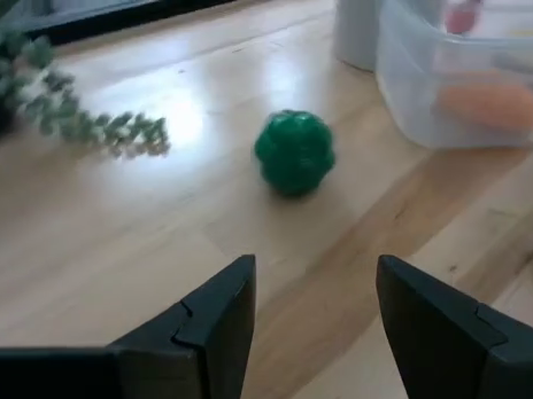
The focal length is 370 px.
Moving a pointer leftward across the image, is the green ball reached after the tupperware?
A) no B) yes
B
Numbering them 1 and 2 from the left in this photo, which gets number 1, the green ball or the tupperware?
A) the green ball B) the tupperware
A
